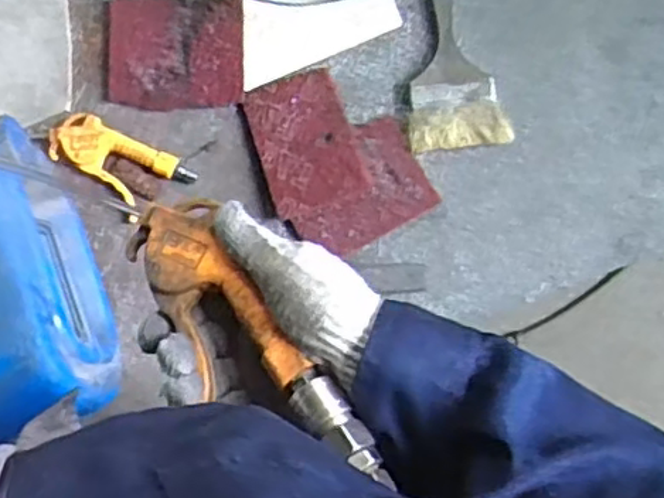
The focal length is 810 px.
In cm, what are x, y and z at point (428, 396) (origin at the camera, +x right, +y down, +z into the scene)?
(4.2, 6.5, 36.3)

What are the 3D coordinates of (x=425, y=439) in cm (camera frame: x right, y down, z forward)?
(4.1, 8.4, 36.4)

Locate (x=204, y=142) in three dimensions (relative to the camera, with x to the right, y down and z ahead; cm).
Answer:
(-14.2, -11.9, 89.5)

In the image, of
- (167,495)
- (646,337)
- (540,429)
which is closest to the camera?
(167,495)

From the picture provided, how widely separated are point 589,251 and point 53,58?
24.97 inches

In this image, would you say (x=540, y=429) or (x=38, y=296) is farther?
(x=38, y=296)

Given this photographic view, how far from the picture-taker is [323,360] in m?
0.38

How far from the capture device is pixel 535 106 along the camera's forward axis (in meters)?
0.92

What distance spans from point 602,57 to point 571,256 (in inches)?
9.03

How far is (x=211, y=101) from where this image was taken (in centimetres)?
88.6

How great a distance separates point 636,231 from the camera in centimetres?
91.2

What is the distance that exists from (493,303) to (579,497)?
549mm

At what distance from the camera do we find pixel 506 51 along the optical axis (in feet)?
3.02

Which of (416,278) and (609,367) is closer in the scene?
(416,278)

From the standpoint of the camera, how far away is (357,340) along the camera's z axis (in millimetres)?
372

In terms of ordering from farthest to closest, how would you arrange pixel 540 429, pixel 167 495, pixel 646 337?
pixel 646 337 → pixel 540 429 → pixel 167 495

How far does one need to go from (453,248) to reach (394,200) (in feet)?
0.27

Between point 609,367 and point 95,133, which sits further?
point 609,367

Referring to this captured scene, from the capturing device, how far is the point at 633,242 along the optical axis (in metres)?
0.91

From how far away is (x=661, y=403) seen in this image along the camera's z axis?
4.589 feet

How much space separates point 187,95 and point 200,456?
650 mm

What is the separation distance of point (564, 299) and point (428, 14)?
636 millimetres

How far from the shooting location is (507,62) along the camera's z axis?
0.92 meters
